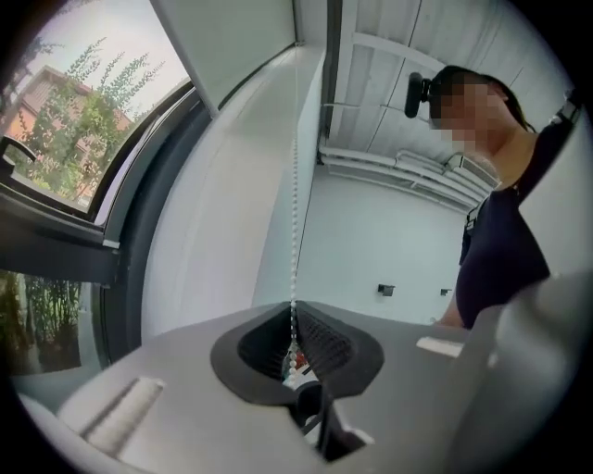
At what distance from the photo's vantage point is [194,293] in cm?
16.9

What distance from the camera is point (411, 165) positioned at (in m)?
1.430

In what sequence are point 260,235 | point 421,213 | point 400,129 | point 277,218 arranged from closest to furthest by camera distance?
point 260,235, point 277,218, point 400,129, point 421,213

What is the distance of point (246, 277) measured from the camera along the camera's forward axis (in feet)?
0.548

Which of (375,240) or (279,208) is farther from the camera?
(375,240)

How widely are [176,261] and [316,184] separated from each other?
6.651ft

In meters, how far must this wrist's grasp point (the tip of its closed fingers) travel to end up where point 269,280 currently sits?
0.118

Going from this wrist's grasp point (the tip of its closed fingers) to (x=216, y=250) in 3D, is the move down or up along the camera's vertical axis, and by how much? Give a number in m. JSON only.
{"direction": "up", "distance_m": 0.032}

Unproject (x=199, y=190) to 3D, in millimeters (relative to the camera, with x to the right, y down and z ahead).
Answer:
(-162, -77, 210)

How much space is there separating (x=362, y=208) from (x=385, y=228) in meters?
0.439

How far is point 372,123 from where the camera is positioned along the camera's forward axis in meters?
1.316

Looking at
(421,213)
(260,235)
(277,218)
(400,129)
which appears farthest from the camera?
(421,213)

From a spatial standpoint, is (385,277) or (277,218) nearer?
(277,218)

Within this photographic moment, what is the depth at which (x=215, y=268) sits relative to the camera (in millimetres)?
174

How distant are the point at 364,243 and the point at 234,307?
1.903m

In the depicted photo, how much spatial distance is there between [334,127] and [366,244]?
1.527 meters

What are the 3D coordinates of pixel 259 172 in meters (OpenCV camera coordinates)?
(-0.051, -0.096, 0.202)

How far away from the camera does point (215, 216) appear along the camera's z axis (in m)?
0.193

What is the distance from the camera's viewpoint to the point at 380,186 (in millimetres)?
1932

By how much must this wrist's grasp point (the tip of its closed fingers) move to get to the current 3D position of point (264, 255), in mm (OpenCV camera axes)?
(-45, -27, 68)

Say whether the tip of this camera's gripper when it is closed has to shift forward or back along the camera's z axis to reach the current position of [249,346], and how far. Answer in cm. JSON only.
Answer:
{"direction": "back", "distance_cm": 4.7}

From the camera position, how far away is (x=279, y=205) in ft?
0.666

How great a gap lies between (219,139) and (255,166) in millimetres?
135

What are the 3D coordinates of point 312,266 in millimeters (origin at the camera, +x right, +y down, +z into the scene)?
(243, 398, 1732)

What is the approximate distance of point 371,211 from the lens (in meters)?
1.851

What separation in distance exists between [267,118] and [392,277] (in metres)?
2.141

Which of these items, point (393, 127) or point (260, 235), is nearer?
point (260, 235)
